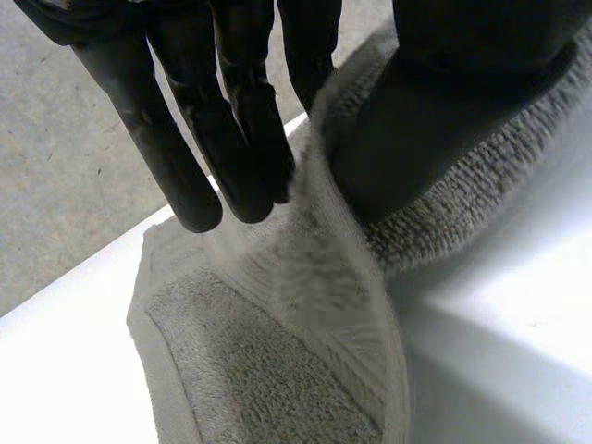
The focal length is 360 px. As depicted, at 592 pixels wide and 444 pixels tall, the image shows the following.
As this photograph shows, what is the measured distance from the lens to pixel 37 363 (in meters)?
0.390

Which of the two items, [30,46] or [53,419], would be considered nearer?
[53,419]

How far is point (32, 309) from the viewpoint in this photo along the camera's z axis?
49.7 centimetres

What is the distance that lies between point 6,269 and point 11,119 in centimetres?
21.5

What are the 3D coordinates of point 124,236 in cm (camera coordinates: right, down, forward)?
(-27.4, 1.8, 57.5)

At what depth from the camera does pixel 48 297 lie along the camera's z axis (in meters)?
0.506

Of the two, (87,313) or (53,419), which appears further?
(87,313)

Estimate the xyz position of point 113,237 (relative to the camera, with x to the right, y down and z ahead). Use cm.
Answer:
(-29.4, 2.0, 57.8)

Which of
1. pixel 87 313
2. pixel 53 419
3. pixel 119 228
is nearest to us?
pixel 53 419

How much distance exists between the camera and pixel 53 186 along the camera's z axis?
0.532m

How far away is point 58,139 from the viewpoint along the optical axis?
525 millimetres

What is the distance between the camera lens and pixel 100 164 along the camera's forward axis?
554 mm

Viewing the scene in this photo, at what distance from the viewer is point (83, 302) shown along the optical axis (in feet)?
1.503

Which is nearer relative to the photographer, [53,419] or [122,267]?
[53,419]

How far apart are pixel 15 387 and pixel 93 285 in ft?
0.466

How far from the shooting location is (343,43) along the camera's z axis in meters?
0.697

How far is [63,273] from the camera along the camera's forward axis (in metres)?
0.556

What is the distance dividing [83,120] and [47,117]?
45mm

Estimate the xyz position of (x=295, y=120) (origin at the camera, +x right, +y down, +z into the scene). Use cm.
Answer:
(-0.3, -19.1, 66.3)

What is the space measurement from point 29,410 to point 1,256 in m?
0.284

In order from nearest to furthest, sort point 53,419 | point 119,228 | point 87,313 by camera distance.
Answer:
point 53,419 → point 87,313 → point 119,228

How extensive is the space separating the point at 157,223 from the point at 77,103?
20.9cm

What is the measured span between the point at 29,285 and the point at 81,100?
288mm
